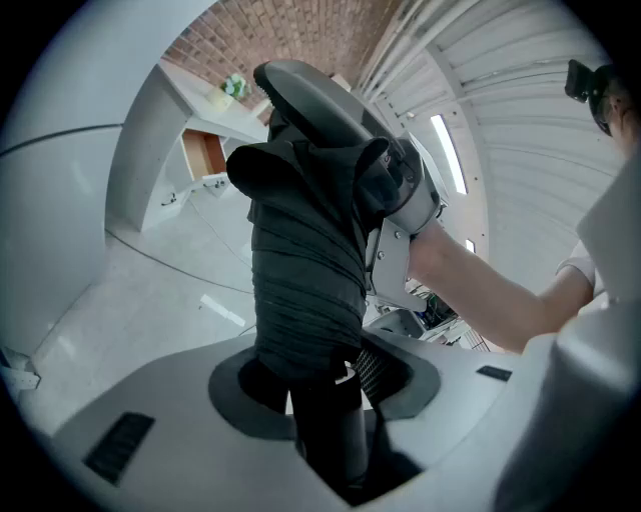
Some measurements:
Operator: If I'm looking through this camera, how far away is the surface at column 198, row 323? Tell me briefly.
Robot: Roughly 66.3 cm from the viewpoint.
Operator: For this image, determine the depth of the surface at column 186, row 255. Tell me briefly.
Robot: Estimated at 77.8 cm.
Operator: what is distance of the surface at column 216, row 250 to the camera
Answer in a sentence.
Robot: I'd estimate 100.3 cm.
Operator: Could you tell me how far apart the surface at column 420, row 138 and the surface at column 216, row 250 really are? Tell me briefly.
Robot: Close to 363.9 cm.
